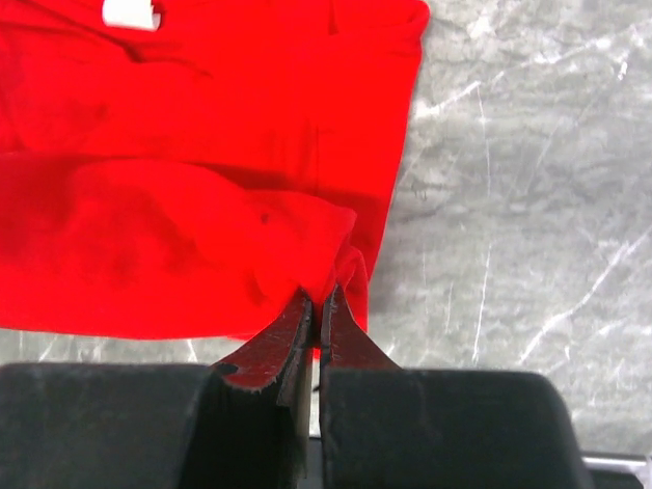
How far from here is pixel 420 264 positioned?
271 millimetres

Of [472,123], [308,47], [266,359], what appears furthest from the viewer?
[472,123]

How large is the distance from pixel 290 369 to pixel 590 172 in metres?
0.253

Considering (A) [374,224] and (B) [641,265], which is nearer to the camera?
(A) [374,224]

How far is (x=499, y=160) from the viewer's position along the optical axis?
0.813 ft

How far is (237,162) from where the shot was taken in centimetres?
24.2

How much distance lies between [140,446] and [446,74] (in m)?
0.247

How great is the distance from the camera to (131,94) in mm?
232

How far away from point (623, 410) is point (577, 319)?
95mm

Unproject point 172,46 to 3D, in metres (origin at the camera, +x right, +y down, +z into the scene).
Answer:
(-0.085, -0.109, 0.225)

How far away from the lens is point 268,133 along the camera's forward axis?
9.34 inches

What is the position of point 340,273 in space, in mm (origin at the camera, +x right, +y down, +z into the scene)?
(5, 10, 140)

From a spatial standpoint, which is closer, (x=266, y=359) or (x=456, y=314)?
(x=266, y=359)

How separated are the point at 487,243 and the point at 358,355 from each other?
0.686 ft

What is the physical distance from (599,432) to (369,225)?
25.7 cm

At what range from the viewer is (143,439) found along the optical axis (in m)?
0.031

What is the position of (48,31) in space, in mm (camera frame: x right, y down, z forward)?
(-152, -116, 224)

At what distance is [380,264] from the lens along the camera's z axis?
0.890 feet

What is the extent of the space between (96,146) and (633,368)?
0.396 meters

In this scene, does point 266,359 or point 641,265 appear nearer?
point 266,359

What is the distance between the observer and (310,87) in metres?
0.226

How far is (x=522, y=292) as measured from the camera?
0.906 feet

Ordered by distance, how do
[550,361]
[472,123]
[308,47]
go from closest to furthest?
[308,47]
[472,123]
[550,361]
